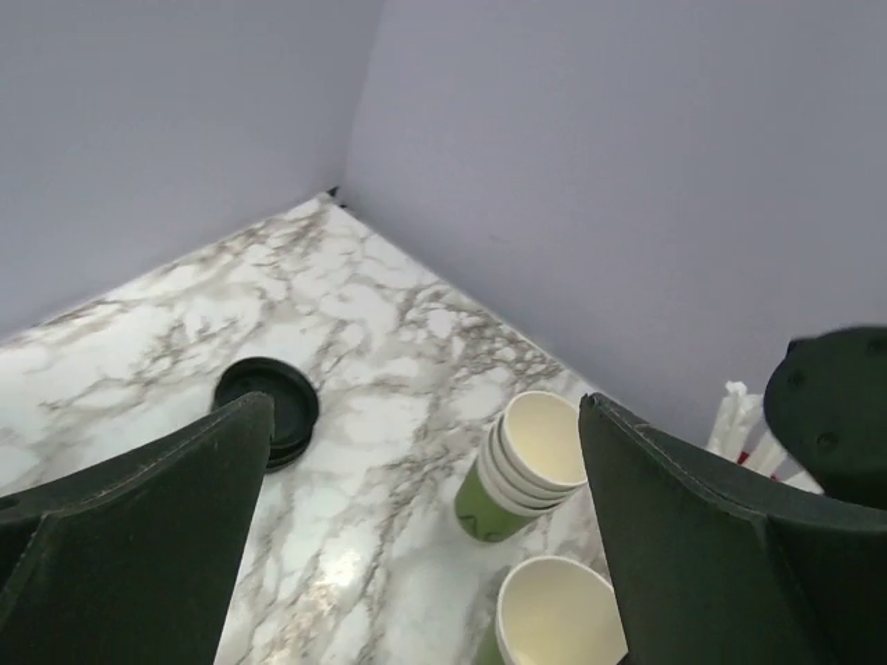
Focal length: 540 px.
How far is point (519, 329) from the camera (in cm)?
81.0
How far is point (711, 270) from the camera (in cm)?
62.9
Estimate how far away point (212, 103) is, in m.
0.544
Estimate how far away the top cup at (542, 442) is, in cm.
45.3
